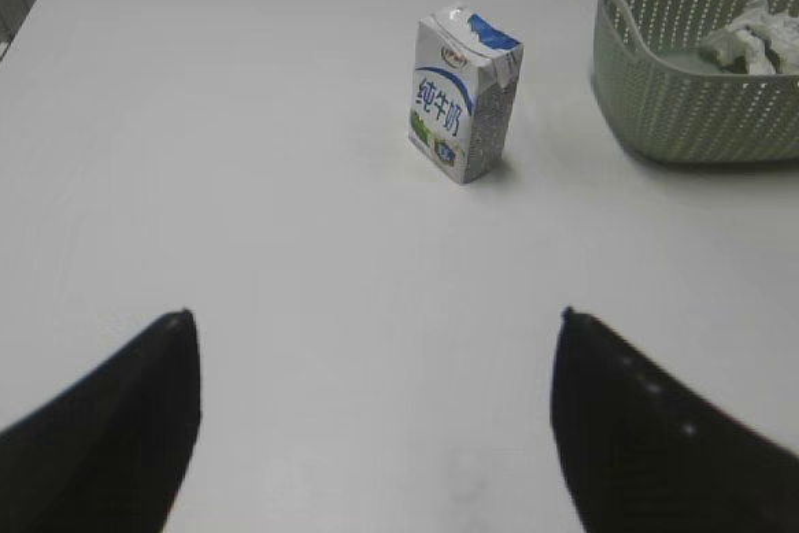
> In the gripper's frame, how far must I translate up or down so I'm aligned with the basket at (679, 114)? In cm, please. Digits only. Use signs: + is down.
4.1
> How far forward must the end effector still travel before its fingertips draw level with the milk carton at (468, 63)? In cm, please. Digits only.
32.6
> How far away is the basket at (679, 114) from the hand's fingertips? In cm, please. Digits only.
39.6
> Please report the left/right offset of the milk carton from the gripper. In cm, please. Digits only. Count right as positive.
6.1
